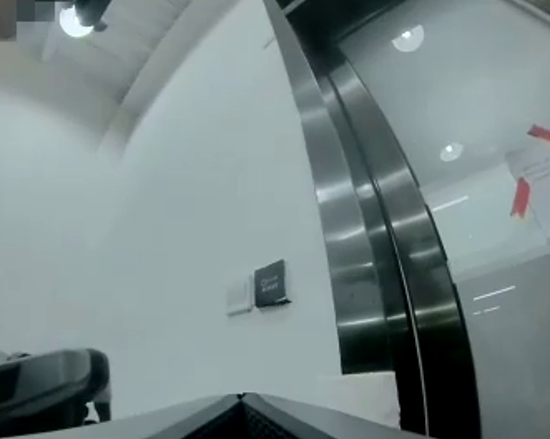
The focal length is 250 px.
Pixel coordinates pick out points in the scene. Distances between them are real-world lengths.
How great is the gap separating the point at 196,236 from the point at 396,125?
29.19 inches

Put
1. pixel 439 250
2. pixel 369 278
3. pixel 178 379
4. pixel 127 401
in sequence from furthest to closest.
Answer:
pixel 127 401 > pixel 178 379 > pixel 439 250 > pixel 369 278

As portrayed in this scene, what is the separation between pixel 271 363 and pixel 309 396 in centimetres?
10.8

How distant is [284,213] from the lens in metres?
0.61

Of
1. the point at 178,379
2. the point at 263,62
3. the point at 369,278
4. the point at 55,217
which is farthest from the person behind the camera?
the point at 55,217

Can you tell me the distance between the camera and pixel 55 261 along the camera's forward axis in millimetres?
2542

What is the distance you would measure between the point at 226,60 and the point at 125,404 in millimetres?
2138

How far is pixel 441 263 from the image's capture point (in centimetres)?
48.9

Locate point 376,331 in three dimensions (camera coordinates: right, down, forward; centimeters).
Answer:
(14.4, 15.0, 31.5)

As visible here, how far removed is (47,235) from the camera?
261.2 cm

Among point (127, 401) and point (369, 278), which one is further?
point (127, 401)

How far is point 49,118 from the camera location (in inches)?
132.98

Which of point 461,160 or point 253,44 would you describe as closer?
point 461,160

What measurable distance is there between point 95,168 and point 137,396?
4188 mm

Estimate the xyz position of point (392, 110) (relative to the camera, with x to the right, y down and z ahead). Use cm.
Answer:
(37.1, -35.3, 76.9)

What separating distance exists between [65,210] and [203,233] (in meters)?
3.50

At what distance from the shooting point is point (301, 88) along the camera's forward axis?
0.71m

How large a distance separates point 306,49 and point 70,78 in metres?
5.71

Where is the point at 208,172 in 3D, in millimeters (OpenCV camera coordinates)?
(-272, -202, 1035)

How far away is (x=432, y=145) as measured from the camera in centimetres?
63.0

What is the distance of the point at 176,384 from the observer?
0.60 m

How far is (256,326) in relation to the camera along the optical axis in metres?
0.51

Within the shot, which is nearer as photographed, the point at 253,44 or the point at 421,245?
the point at 421,245
